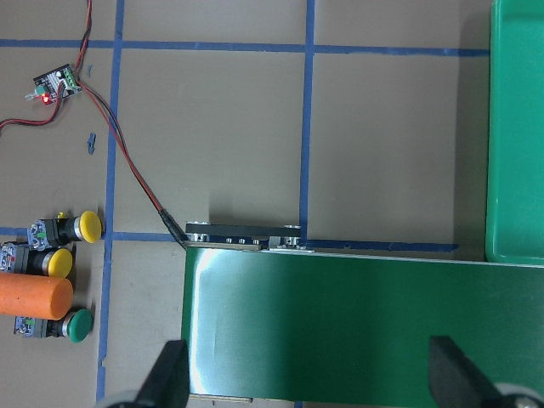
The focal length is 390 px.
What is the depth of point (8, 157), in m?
0.496
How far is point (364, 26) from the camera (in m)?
0.488
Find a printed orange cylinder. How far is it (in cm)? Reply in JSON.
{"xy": [27, 295], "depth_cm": 42.4}
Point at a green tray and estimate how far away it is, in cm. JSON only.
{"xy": [514, 234], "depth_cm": 47.1}
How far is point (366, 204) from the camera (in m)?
0.480
